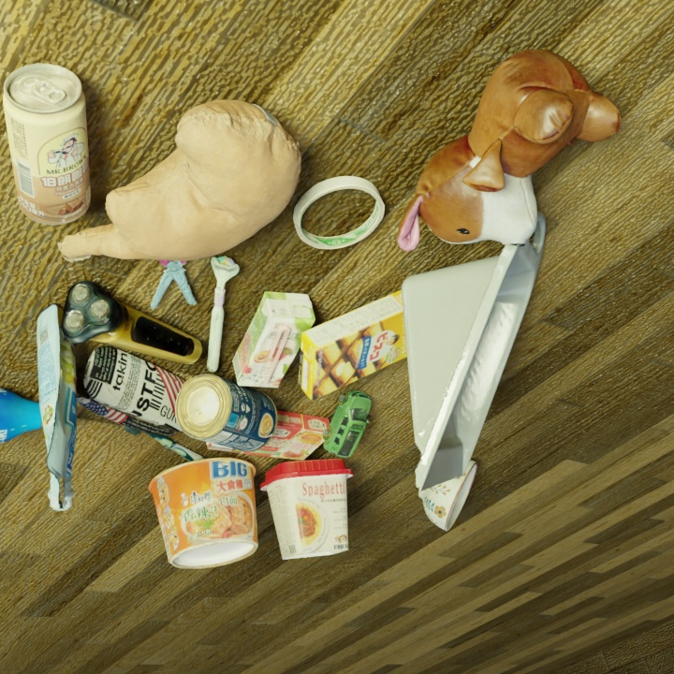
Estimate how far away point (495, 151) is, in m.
0.68
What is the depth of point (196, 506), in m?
1.11
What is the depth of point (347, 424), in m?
1.09
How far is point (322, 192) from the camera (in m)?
0.81
